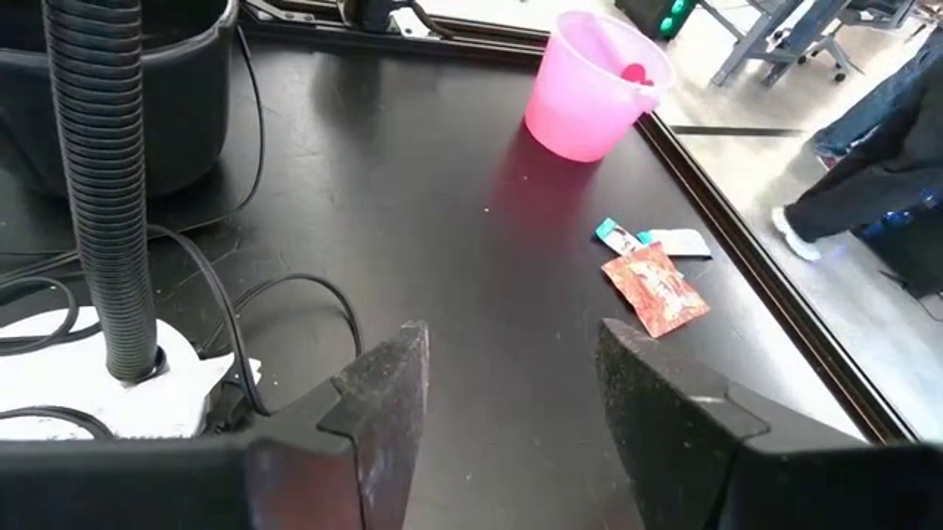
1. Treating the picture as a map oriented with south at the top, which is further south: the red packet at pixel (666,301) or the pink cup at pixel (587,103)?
The pink cup.
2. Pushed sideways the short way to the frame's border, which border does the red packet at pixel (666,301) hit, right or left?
Right.
